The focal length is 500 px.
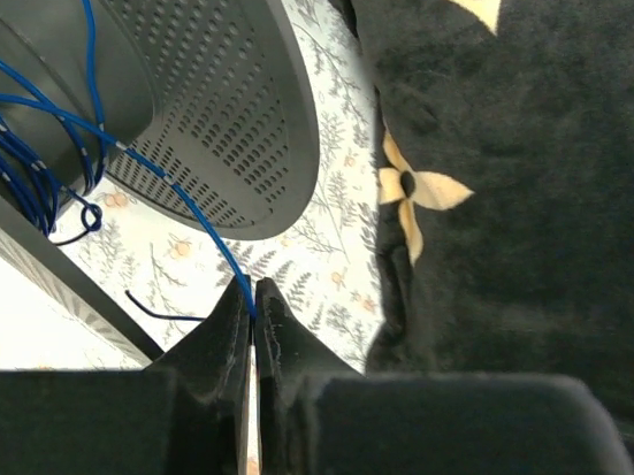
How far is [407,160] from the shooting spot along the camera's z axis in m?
0.419

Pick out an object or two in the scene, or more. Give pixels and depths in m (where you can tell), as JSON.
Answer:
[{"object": "hub", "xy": [12, 15], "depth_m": 0.111}, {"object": "blue cable strand", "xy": [197, 212]}]

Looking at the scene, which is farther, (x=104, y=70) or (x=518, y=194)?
(x=518, y=194)

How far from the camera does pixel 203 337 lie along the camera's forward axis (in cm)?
9.5

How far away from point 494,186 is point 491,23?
113 millimetres

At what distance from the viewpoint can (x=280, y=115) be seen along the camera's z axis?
12.1cm

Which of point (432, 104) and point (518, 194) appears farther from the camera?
point (432, 104)

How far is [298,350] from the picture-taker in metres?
0.090

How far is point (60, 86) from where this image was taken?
0.120 metres

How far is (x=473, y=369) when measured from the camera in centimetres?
38.6

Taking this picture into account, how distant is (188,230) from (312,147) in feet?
0.914

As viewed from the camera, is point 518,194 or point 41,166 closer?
point 41,166

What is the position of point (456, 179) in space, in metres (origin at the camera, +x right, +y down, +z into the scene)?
(0.101, -0.042, 0.378)

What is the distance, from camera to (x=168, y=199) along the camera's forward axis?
0.212m

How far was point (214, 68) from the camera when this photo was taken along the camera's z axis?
122mm

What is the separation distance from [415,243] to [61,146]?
1.132 feet

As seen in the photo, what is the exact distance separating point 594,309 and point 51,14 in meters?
0.345

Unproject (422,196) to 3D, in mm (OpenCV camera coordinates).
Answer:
(85, -34, 419)
